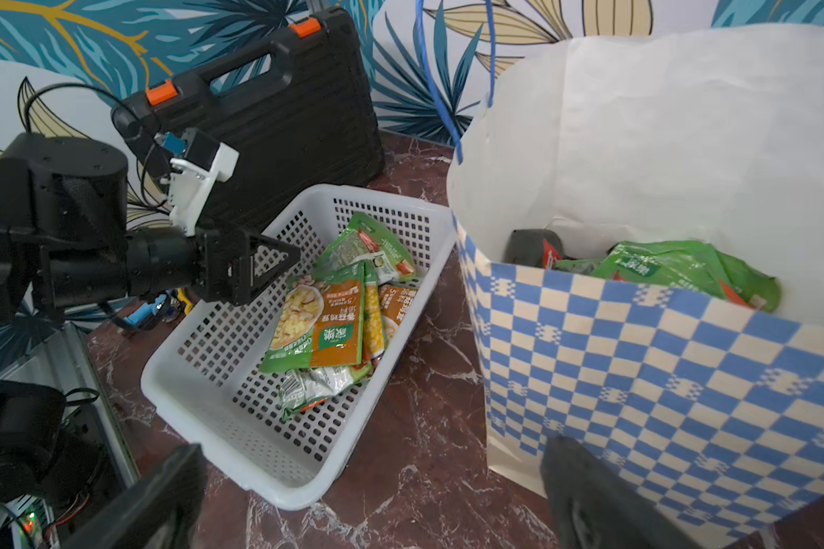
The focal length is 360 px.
To push the basket at (209,393) off the nearer of the photo's left and right edges, which side of it do I poke, left or right?
right
If the robot turns its camera a little to the right, does the basket at (209,393) move toward the middle of the view?
no
Would pulling the checkered bag at (728,404) to the left bring it closer to the centre of the photo?
yes
